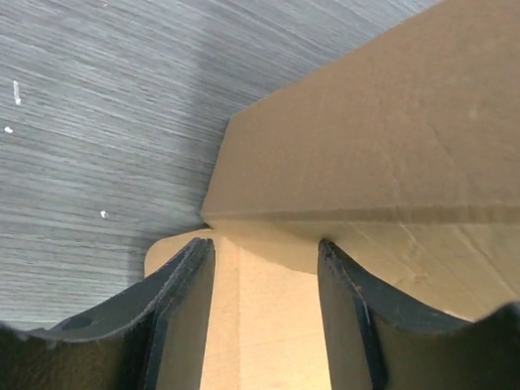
gripper tip distance to the cardboard at pixel 435,151	0.075m
